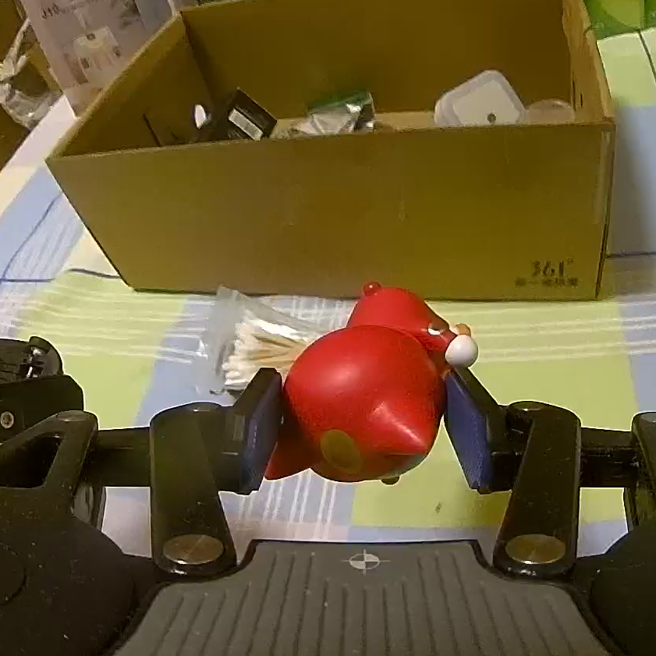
Considering true physical size, which is larger: the cardboard box at <501, 210> or the red toy?
the cardboard box
Moving the red toy so it sits at the cardboard box at <501, 210>: farther from the camera, or closer to the camera?
farther
Toward which side of the image, left or right, must the cardboard box at <501, 210> move to be horizontally centred?
left
Judging by the image, which way, down or up, should the cardboard box at <501, 210> go to reach the red toy?
down
The cardboard box at <501, 210> doesn't move. Which way, right or left, does the red toy need to travel in the image to reach it?
right
